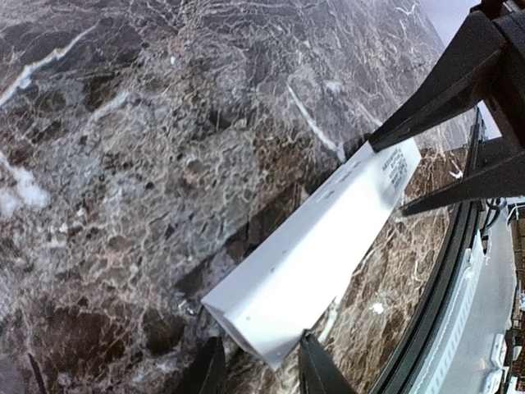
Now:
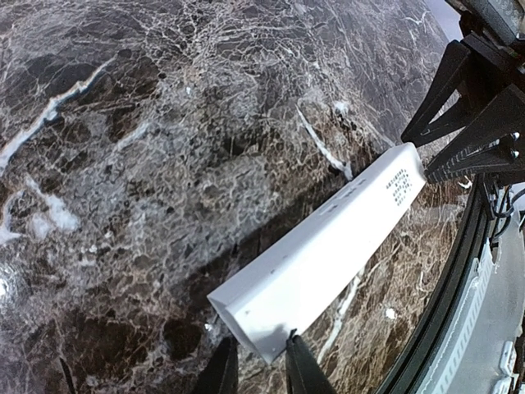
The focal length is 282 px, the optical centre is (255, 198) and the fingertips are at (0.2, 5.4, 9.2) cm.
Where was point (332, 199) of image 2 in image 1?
[327, 183]
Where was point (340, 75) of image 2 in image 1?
[331, 56]
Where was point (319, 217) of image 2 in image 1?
[316, 205]
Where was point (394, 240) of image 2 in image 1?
[389, 227]
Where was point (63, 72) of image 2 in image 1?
[40, 40]
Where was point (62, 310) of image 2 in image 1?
[29, 298]
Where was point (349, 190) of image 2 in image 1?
[345, 174]
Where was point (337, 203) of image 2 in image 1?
[333, 188]
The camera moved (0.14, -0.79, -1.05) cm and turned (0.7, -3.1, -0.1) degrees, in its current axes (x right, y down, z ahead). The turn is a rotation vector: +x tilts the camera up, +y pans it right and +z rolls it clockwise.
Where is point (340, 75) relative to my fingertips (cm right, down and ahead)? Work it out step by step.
Same point in image 1: (331, 56)
Lens distortion: too large to triangulate
Depth ≈ 17.3 cm
Right of the camera ≈ 5.7 cm
Down from the camera ≈ -8.3 cm
Offset = (right, down, depth) − fingertips = (5.7, -8.3, 17.3) − (0.2, 5.4, 9.2) = (5.5, -13.7, 8.1) cm
Between the fingers? no
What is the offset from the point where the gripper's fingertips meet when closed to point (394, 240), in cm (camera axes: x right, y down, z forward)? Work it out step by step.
Same point in image 1: (389, 227)
Lens distortion: too large to triangulate
Depth ≈ 17.4 cm
Right of the camera ≈ 9.4 cm
Down from the camera ≈ 2.9 cm
Offset = (right, down, depth) − fingertips = (9.4, 2.9, 17.4) − (0.2, 5.4, 9.2) = (9.2, -2.5, 8.2) cm
Between the fingers? no
